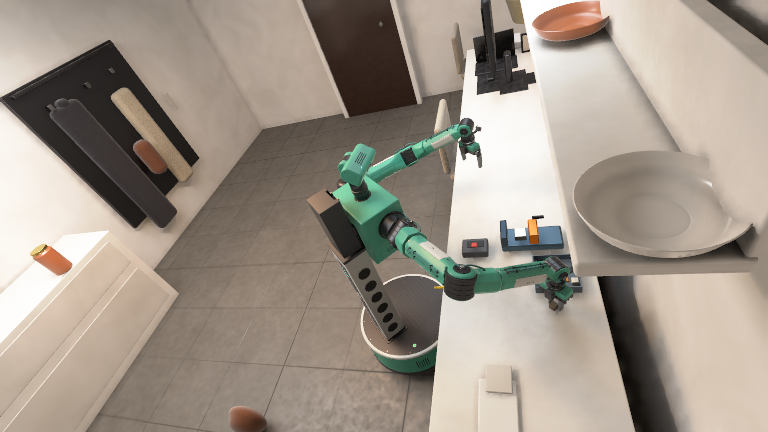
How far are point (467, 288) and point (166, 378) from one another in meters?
2.647

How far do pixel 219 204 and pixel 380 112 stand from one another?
2.311 m

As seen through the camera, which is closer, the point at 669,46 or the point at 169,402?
the point at 669,46

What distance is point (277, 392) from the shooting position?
94.89 inches

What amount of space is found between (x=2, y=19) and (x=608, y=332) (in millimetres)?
4464

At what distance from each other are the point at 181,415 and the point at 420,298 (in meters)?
1.800

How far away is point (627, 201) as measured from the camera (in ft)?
2.375

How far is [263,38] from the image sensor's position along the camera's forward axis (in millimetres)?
4706

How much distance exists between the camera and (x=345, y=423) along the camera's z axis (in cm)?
213.7

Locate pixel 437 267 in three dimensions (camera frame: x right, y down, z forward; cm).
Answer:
(18.1, 17.4, 126.4)

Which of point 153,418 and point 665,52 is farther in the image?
point 153,418

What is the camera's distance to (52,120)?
306.0 centimetres

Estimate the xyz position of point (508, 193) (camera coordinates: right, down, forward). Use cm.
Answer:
(66.3, -12.0, 199.0)

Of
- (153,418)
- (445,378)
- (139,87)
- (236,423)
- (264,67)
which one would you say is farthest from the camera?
(264,67)

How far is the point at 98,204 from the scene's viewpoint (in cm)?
340.5

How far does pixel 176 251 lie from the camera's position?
3974 mm

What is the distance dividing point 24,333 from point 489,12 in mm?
3534

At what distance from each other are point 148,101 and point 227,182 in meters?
1.258

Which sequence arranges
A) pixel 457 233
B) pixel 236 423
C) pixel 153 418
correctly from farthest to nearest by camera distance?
pixel 153 418
pixel 236 423
pixel 457 233

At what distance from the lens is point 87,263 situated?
2.738m

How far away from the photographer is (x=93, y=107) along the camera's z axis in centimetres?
336.8

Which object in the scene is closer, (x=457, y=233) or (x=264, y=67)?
(x=457, y=233)

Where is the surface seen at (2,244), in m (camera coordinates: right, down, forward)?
(-2.813, 0.210, 2.756)
